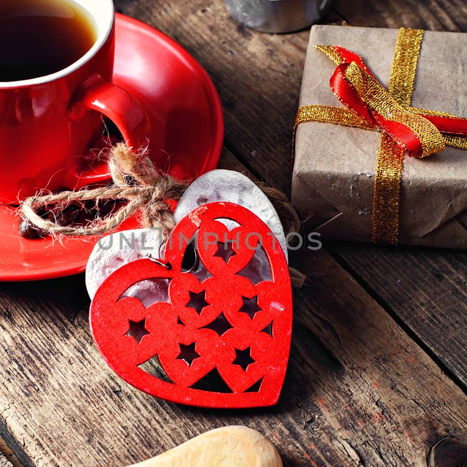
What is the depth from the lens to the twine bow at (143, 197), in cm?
62.1
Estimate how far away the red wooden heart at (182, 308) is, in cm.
61.1
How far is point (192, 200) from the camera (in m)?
0.62
